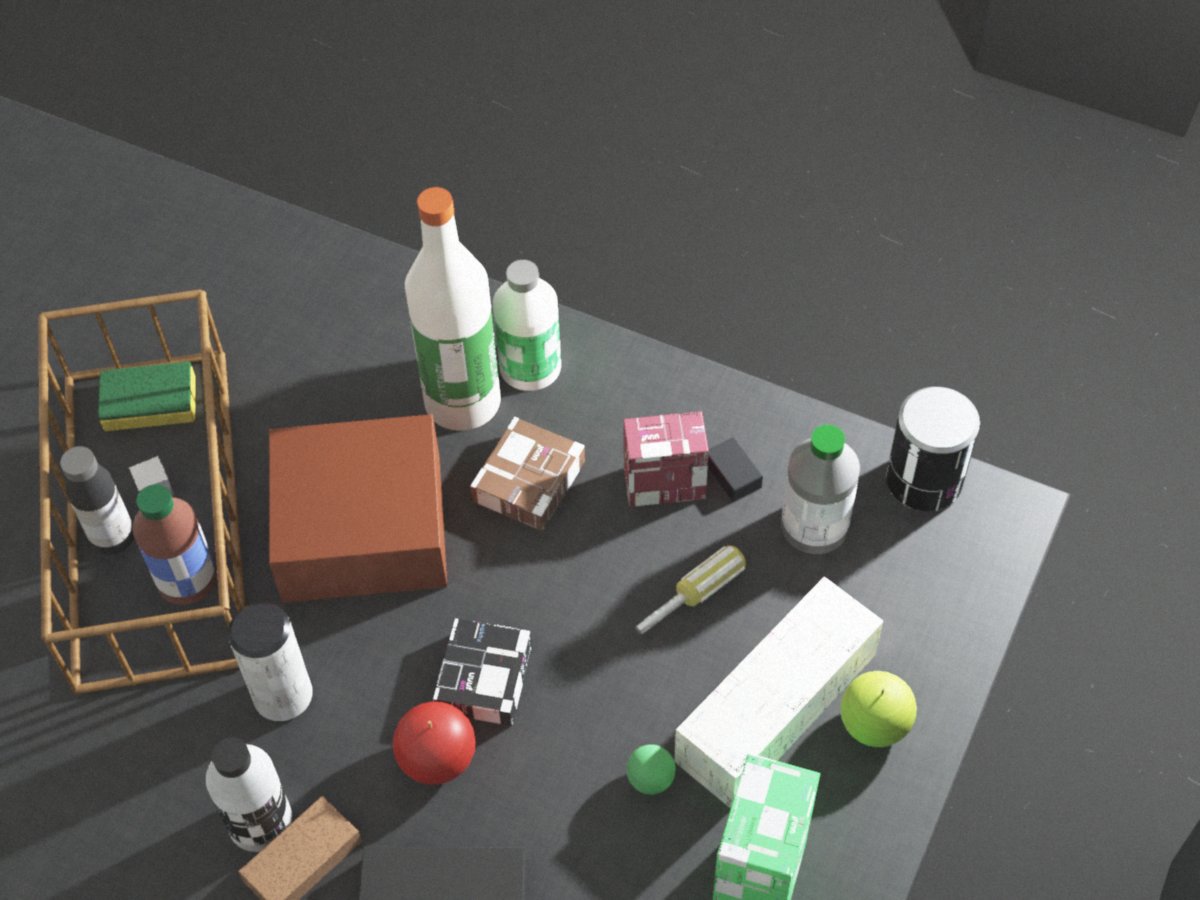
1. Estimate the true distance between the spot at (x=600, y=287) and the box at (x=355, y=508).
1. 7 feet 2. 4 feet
2
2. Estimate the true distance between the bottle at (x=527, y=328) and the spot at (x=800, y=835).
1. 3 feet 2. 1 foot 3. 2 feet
3
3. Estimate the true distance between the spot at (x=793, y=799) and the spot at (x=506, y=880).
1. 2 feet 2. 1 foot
2
